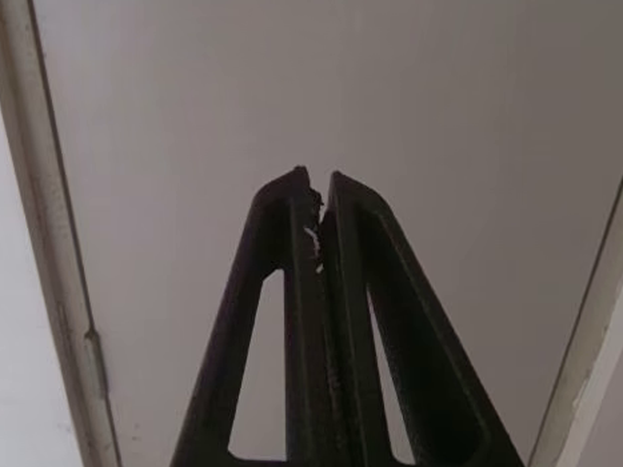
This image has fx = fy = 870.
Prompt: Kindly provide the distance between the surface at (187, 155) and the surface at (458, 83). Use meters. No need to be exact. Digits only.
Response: 0.23

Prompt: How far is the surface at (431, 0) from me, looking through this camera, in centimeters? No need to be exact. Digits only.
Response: 65

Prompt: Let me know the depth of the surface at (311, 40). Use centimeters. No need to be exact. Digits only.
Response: 68

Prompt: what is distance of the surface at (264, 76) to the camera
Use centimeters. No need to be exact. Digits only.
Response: 69

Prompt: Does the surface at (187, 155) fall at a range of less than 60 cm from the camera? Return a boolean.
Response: False

